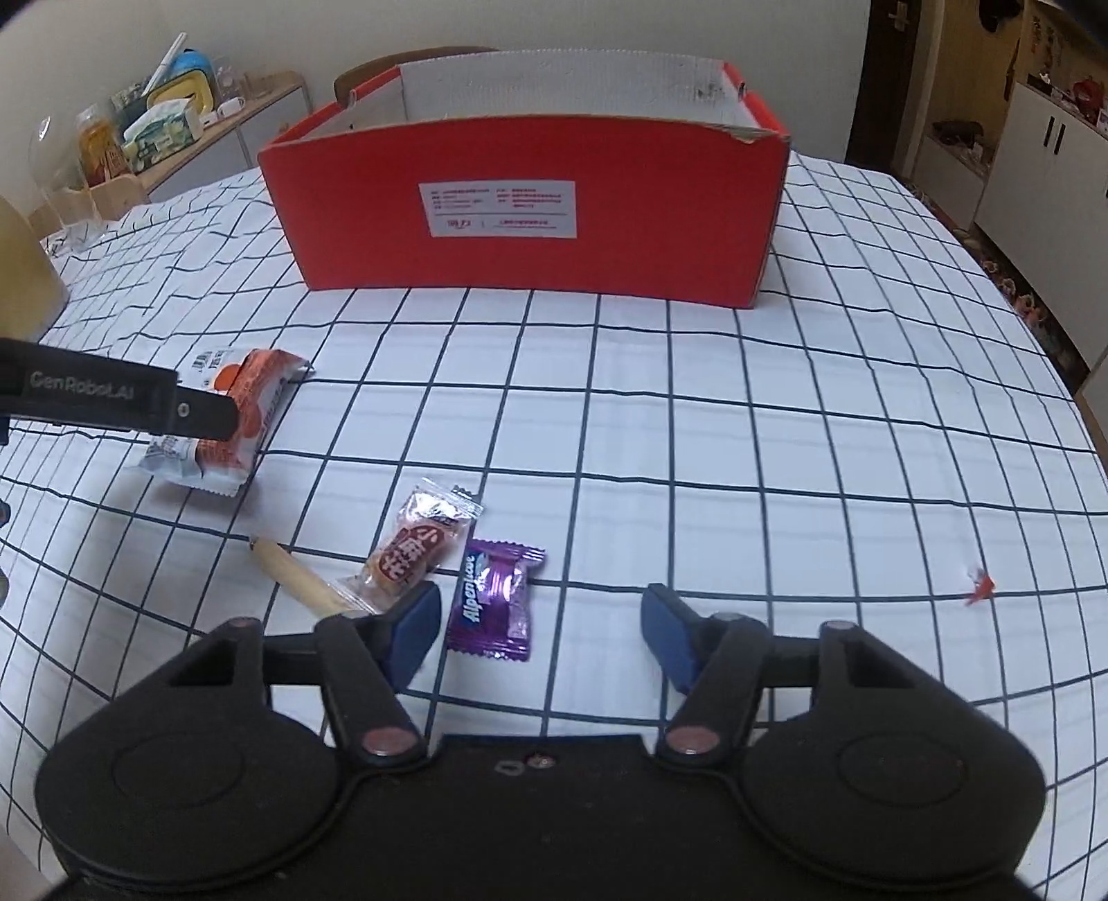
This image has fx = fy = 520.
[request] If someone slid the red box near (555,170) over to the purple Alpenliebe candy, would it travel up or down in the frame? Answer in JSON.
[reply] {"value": "down"}
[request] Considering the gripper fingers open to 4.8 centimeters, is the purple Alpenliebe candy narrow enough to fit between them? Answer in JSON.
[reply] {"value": true}
